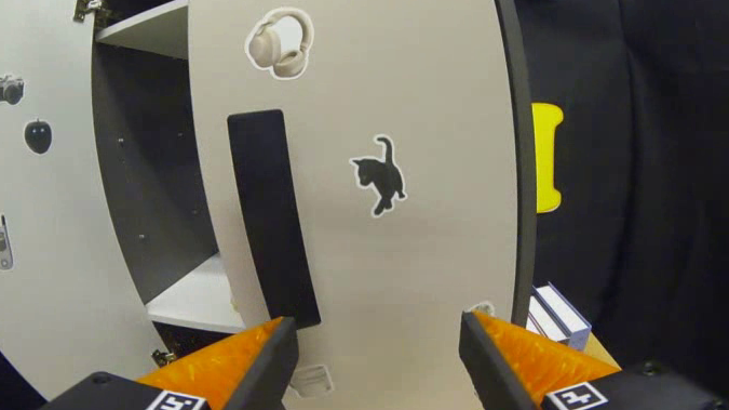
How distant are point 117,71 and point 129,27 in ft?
0.273

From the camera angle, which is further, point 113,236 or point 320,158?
point 113,236

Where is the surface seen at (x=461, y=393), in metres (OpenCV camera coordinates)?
(0.119, 0.273, 0.362)

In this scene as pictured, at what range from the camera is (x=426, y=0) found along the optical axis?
0.772 ft

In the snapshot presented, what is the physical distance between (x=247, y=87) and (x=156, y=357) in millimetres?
458

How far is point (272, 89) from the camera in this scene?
0.758 feet

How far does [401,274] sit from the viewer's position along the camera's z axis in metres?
0.294

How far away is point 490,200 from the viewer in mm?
291

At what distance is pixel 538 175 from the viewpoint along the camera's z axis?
73.4 cm

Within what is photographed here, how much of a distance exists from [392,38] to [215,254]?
0.575 meters

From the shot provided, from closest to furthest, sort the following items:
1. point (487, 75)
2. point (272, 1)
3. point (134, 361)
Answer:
1. point (272, 1)
2. point (487, 75)
3. point (134, 361)

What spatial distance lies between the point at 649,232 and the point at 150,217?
1.142m

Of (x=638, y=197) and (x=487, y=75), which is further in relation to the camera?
(x=638, y=197)

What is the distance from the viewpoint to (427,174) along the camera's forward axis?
274mm

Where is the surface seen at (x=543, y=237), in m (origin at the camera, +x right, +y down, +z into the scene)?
(0.443, 0.103, 0.775)

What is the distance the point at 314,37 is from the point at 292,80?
0.137 feet

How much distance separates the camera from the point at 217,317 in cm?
40.6

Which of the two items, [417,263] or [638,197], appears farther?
[638,197]

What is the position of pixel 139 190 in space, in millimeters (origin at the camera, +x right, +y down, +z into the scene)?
(-334, -13, 436)

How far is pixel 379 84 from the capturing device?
24.8 cm

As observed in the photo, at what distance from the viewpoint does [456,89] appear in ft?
0.853

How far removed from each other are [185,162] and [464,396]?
61.0 centimetres

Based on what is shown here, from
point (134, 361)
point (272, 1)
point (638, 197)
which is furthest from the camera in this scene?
point (638, 197)
